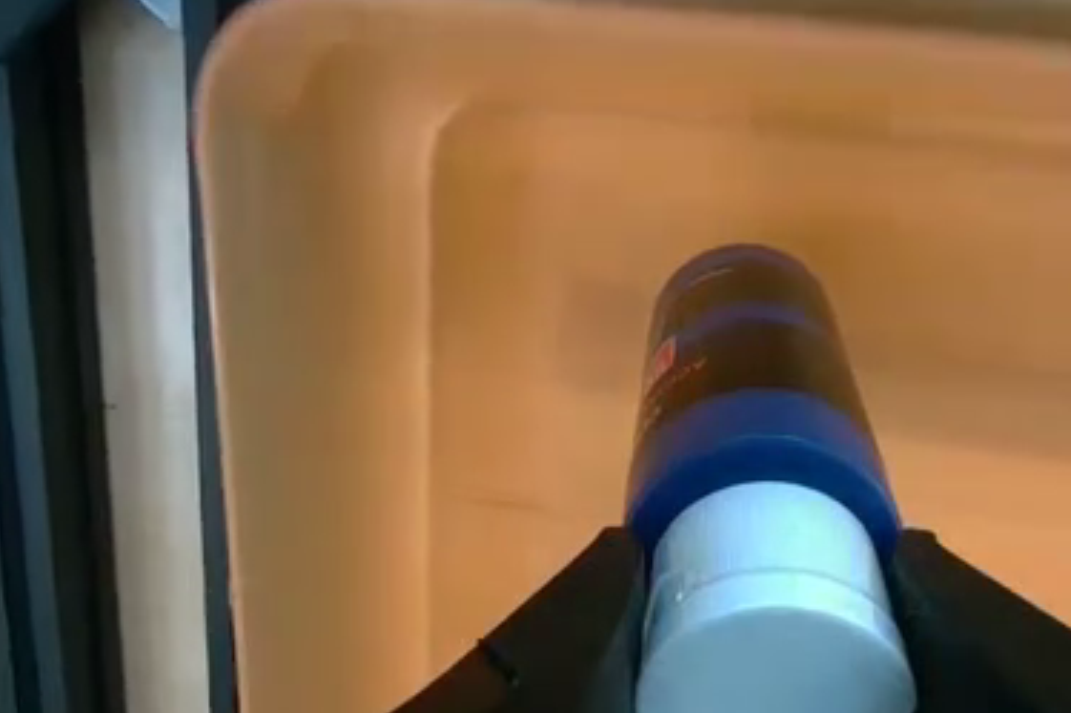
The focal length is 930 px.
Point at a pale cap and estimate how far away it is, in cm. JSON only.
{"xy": [774, 645], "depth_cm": 8.1}
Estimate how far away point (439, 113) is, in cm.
18.3
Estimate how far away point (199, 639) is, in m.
0.229
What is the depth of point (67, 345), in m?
0.199
